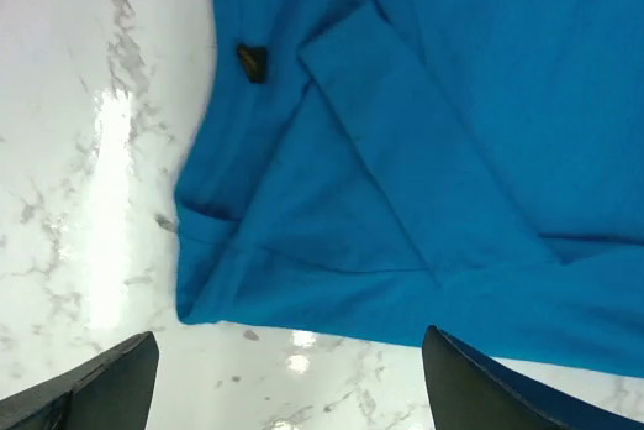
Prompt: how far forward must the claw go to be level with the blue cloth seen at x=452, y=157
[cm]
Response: 15.1

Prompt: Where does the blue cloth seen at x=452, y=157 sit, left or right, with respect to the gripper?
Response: right

